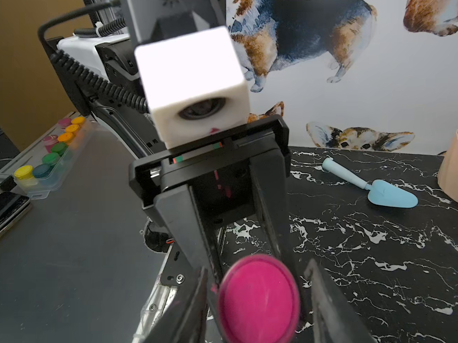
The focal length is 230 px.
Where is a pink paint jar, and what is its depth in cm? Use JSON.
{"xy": [50, 140], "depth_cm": 59.9}
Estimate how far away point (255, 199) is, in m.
0.15
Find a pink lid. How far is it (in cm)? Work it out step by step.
Location: (258, 293)
Edge pixels: (218, 302), (299, 302)
Size in the image = 299 − 218 = 81 px
True size ≈ 2.8 cm
Depth = focal length × true size / size in the image = 230 × 2.8 / 81 = 8.0 cm
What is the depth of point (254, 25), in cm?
50.5
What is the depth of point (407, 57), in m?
0.51
